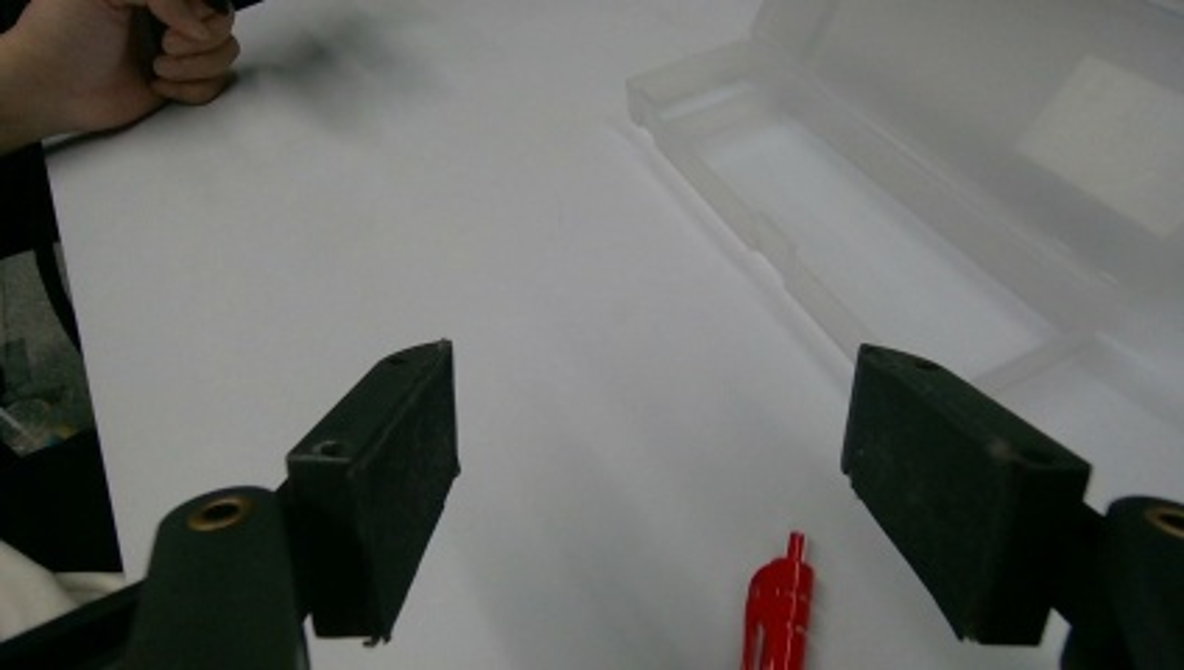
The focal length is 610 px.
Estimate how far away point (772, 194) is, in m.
0.268
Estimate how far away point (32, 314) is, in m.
1.290
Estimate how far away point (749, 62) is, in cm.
33.6
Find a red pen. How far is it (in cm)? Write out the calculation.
Location: (777, 590)
Opposite edges: (750, 598), (808, 603)
Apparent size = sqrt((808 - 750)^2 + (603 - 598)^2) = 58 px
Actual size: about 1.5 cm
Depth = focal length * actual size / apparent size = 610 * 1.5 / 58 = 15.8 cm
